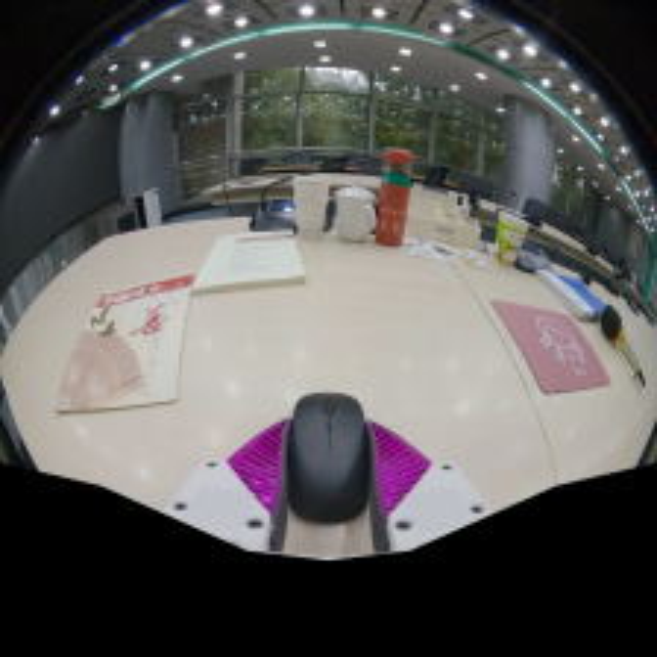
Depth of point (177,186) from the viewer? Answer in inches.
163.2 in
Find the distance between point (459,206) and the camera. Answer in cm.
62.3 cm
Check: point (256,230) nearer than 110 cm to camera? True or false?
true
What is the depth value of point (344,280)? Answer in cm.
40.9 cm
